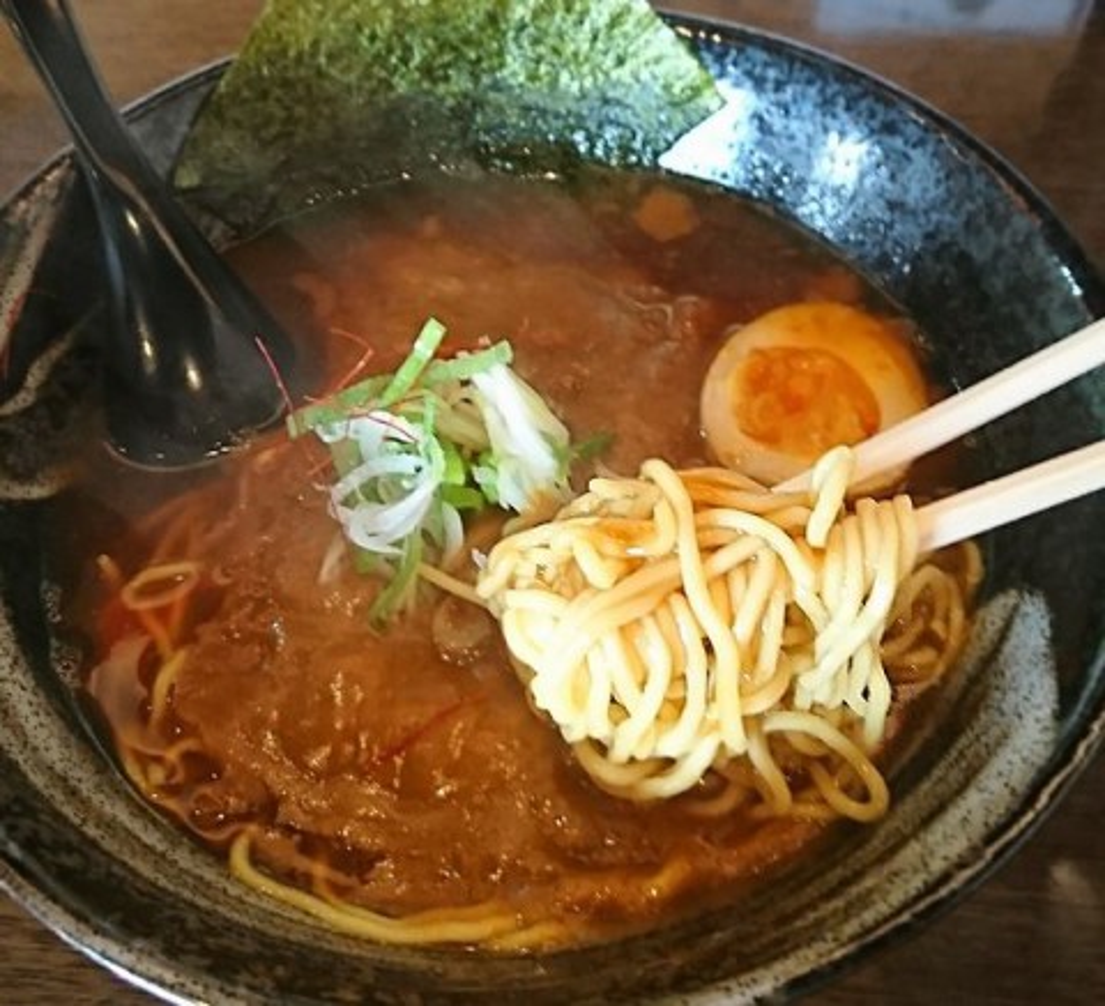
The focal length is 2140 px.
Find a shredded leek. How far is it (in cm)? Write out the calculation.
Position in the image: (433, 456)
Endpoints: (344, 530), (526, 383)
Span in the image = sqrt((526 - 344)^2 + (530 - 383)^2) = 234 px
Real span: about 4.8 cm
Depth = focal length * real span / span in the image = 2140 * 4.8 / 234 = 43.9 cm
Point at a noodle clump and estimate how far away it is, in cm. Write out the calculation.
Position in the image: (726, 634)
Endpoints: (482, 597), (947, 657)
Span in the image = sqrt((947 - 482)^2 + (657 - 597)^2) = 469 px
Real span: about 8.6 cm
Depth = focal length * real span / span in the image = 2140 * 8.6 / 469 = 39.2 cm
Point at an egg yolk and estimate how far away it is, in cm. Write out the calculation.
Position in the image: (802, 401)
Endpoints: (733, 385), (880, 417)
Span in the image = sqrt((880 - 733)^2 + (417 - 385)^2) = 150 px
Real span: about 3.3 cm
Depth = focal length * real span / span in the image = 2140 * 3.3 / 150 = 47.1 cm
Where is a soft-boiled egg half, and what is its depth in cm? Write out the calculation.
Position in the image: (806, 387)
Endpoints: (703, 424), (910, 351)
Span in the image = sqrt((910 - 703)^2 + (424 - 351)^2) = 219 px
Real span: about 4.8 cm
Depth = focal length * real span / span in the image = 2140 * 4.8 / 219 = 46.9 cm
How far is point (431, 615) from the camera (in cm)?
43.1
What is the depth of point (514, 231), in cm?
51.1
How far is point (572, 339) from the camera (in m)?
0.484
